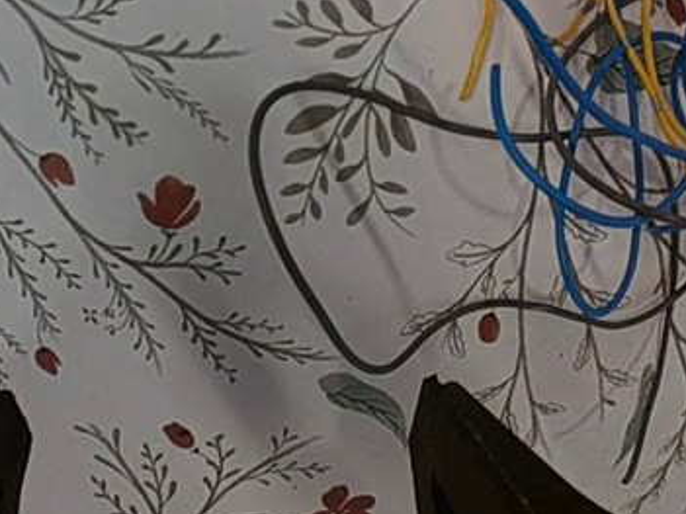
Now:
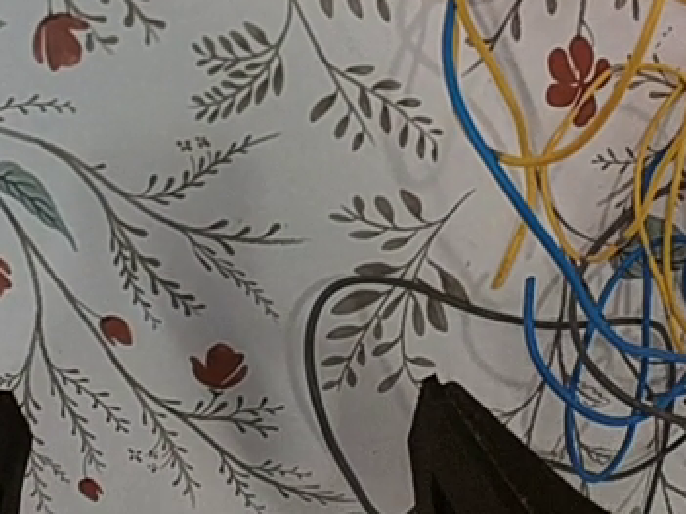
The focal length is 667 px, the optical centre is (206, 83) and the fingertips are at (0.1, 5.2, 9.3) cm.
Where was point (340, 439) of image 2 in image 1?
[311, 283]
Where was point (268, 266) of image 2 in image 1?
[212, 83]
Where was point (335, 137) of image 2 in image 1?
out of view
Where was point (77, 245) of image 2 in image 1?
[10, 78]
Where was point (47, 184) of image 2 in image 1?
out of view
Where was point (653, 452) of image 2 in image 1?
[662, 297]
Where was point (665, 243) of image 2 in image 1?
[647, 53]
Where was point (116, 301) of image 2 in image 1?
[54, 137]
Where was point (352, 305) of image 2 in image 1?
[307, 123]
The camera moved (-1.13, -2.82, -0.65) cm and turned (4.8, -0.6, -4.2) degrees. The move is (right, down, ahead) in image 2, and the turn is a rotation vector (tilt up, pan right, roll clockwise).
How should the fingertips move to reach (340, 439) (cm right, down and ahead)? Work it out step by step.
Same point in image 1: (311, 283)
Lens distortion: too large to triangulate
Depth by eye ≈ 14.1 cm
Right of the camera ≈ 3.2 cm
Down from the camera ≈ 8.5 cm
Offset = (right, down, depth) - fingertips = (3.2, 8.5, 14.1) - (0.1, 5.2, 9.3) = (3.1, 3.3, 4.8) cm
If I closed now, would that point be between the fingertips? no
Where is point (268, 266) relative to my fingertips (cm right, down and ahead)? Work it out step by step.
Same point in image 1: (212, 83)
Lens distortion: small
Without the rotation = (212, 83) rotated by (-4.8, 0.6, 4.2) degrees = (217, 140)
Disparity in y = 140 - 266 = -126 px
Pixels from centre = 140 - 83 = 57 px
Depth = (focal length * move down - pixels from centre * move ahead) / disparity = (667 * (-2.82) - 57 * (-0.65)) / (-126) = (-1880.94 - (-37.05)) / (-126) = -1843.89 / (-126) = 14.6 cm
Right of the camera = (x - centre x) * depth / focal length = (268 - 206) * 14.6 / 667 = 1.4 cm
Down from the camera = (y - centre y) * depth / focal length = (266 - 83) * 14.6 / 667 = 4.0 cm
Offset = (right, down, depth) - fingertips = (1.4, 4.0, 14.6) - (0.1, 5.2, 9.3) = (1.3, -1.2, 5.3) cm
If I closed now, would that point be between the fingertips? no
